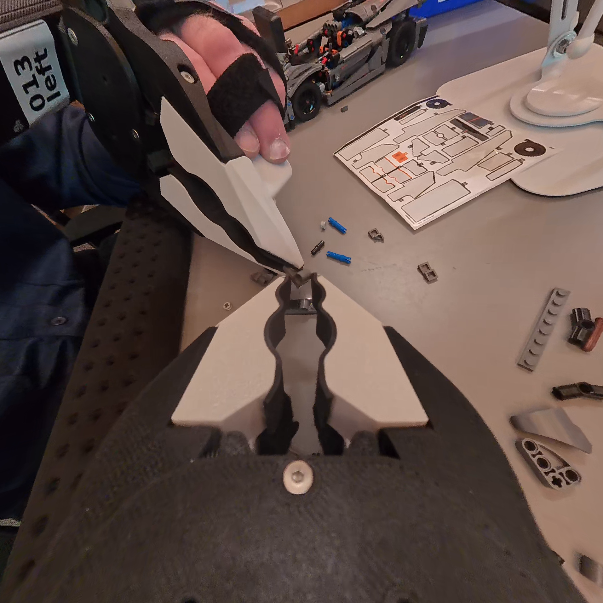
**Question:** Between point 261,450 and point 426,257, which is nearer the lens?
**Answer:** point 261,450

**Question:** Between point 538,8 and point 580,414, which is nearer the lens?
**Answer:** point 580,414

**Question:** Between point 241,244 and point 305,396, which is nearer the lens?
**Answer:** point 241,244

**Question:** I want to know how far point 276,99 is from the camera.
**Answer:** roughly 5.4 inches

